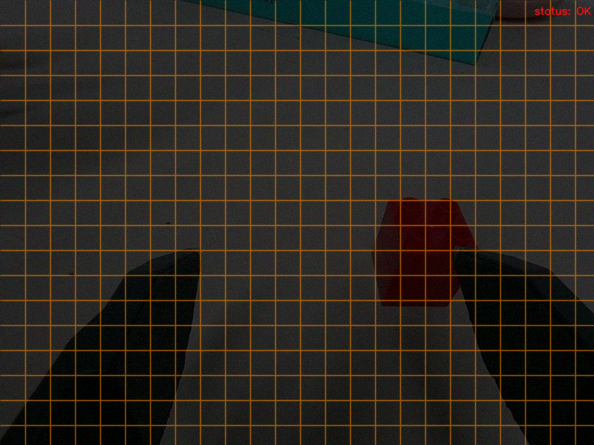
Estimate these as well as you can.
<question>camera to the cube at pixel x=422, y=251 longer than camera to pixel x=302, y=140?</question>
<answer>no</answer>
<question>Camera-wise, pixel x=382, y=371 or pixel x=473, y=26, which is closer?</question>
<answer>pixel x=382, y=371</answer>
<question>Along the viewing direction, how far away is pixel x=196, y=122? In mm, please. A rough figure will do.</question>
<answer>247</answer>
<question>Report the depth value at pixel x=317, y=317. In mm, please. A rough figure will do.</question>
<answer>146</answer>
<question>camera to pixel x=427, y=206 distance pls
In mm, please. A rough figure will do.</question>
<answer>147</answer>
